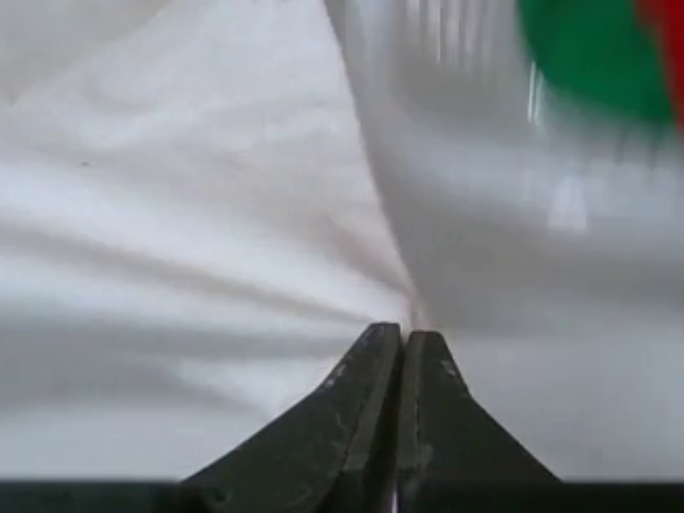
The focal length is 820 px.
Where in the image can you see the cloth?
(80, 167)

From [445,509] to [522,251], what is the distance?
0.282 metres

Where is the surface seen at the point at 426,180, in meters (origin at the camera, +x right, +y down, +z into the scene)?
(0.034, -0.030, 0.321)

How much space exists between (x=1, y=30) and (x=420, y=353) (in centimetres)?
31.8

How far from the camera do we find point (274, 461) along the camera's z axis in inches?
3.39

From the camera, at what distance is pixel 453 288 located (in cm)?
31.6

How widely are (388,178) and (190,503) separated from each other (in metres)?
0.295

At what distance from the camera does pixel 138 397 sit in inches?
11.84

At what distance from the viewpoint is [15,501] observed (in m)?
0.035

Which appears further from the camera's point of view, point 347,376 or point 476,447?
point 347,376

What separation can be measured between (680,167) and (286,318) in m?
0.153

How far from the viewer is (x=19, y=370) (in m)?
0.317

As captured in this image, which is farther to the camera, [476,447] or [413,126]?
[413,126]

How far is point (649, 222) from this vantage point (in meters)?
0.293

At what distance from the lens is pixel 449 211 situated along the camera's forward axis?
31.7cm

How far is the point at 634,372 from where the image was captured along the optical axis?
0.293m

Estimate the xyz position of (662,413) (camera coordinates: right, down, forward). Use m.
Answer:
(0.118, 0.058, 0.290)
